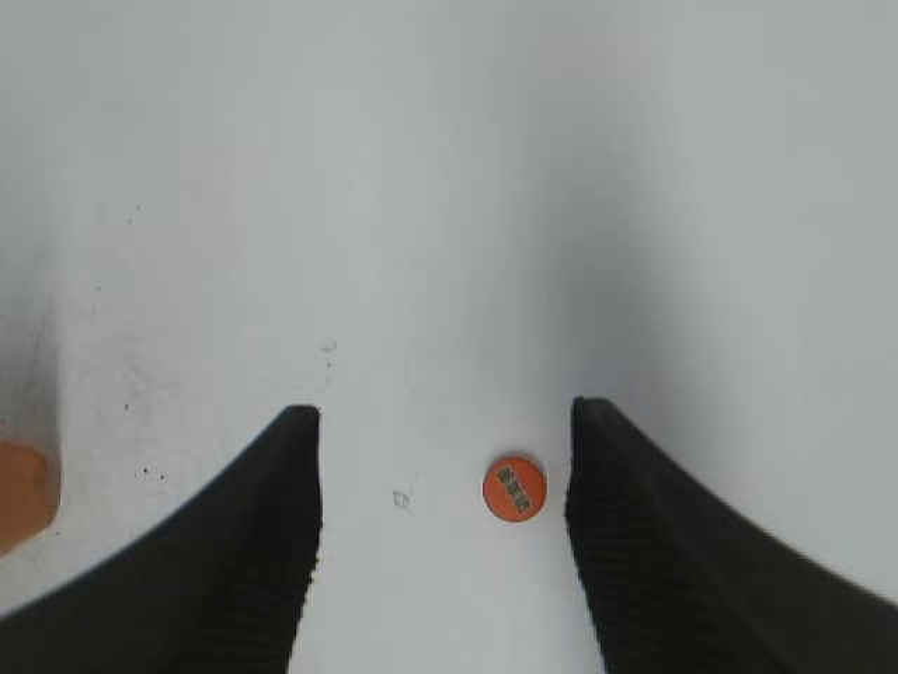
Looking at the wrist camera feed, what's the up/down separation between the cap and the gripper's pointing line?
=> down: 12.9 centimetres
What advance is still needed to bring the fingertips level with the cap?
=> ~15.2 centimetres
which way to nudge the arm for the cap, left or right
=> right
